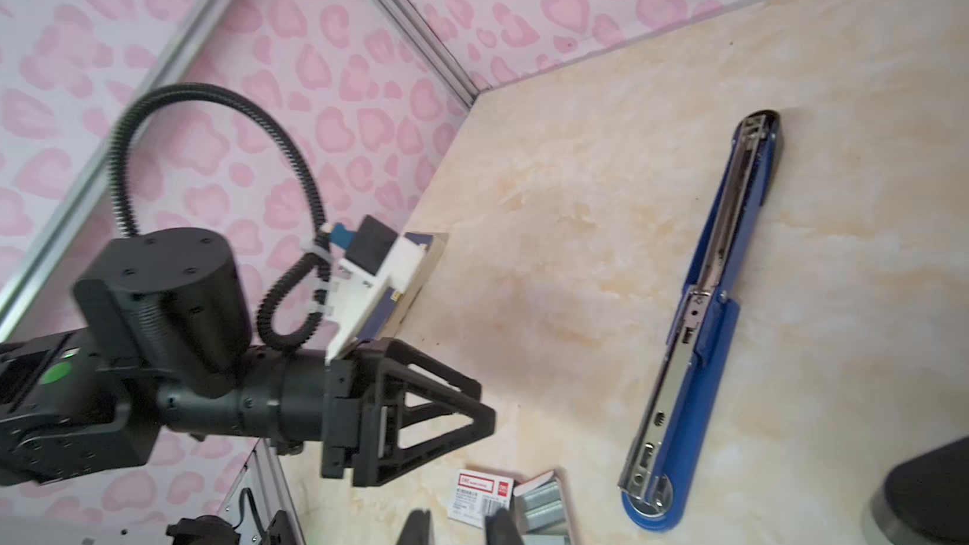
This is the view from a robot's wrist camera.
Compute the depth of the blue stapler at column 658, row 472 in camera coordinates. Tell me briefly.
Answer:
The blue stapler at column 658, row 472 is at a depth of 24.5 centimetres.
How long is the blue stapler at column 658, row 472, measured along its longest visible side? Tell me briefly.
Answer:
Taking its longest dimension, the blue stapler at column 658, row 472 measures about 29.0 centimetres.
